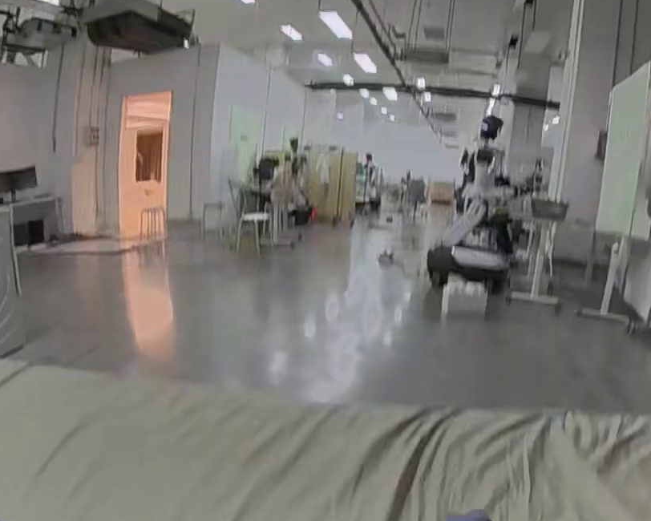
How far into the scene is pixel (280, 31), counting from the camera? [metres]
approximately 7.307 metres
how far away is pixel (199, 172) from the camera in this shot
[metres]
approximately 6.989 metres
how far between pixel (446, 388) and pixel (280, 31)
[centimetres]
approximately 706.6 centimetres
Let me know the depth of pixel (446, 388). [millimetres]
approximately 2022 millimetres
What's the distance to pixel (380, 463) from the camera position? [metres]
approximately 0.695 metres
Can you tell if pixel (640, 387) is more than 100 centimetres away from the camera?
yes
